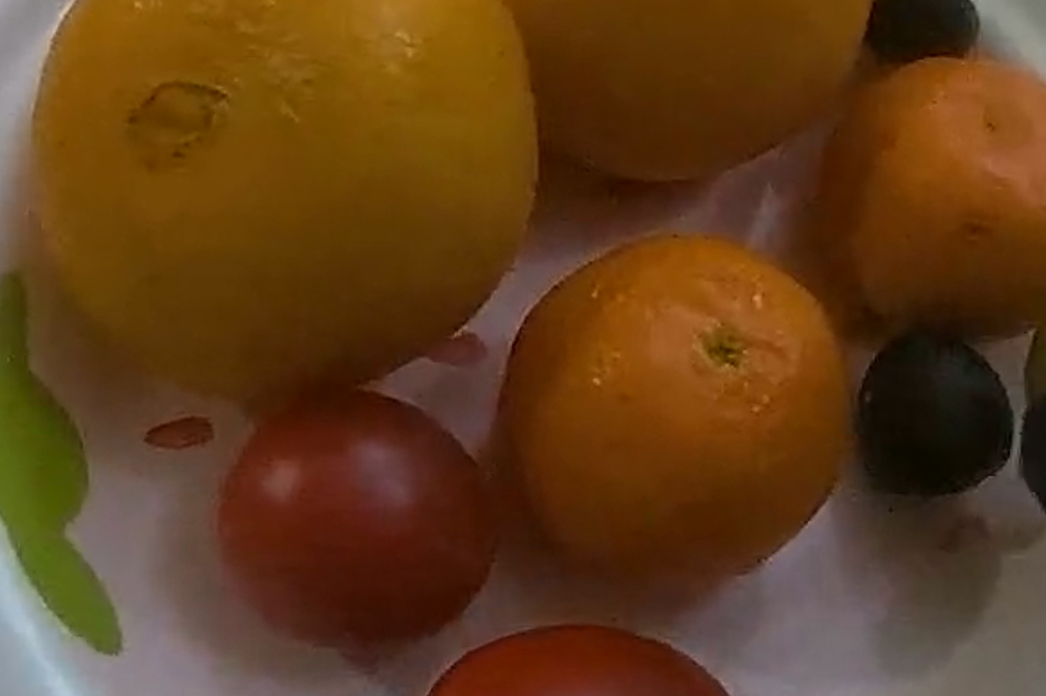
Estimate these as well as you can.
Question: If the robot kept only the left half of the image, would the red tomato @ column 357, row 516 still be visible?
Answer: yes

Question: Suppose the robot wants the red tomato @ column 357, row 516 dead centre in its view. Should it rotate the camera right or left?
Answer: left

